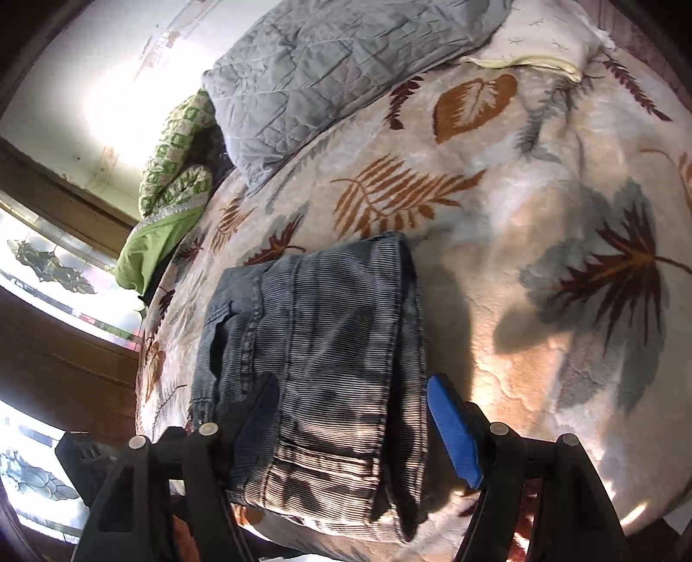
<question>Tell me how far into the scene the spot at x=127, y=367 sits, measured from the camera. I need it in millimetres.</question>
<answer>Around 767 mm.</answer>
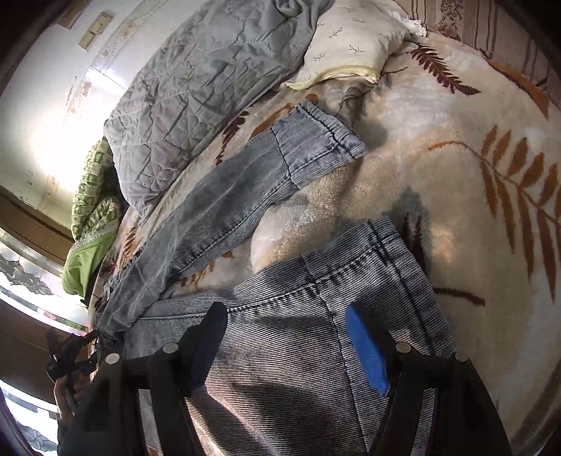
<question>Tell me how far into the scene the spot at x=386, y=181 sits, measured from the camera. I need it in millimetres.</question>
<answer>Around 142 mm.</answer>
